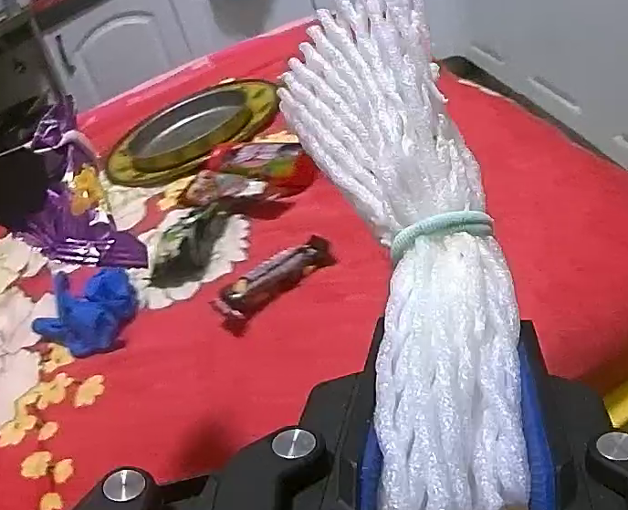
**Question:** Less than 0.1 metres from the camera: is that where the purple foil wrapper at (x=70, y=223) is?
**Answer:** nope

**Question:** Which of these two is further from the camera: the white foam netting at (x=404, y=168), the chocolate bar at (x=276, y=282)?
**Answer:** the chocolate bar

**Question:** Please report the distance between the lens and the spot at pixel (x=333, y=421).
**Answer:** 0.091 metres

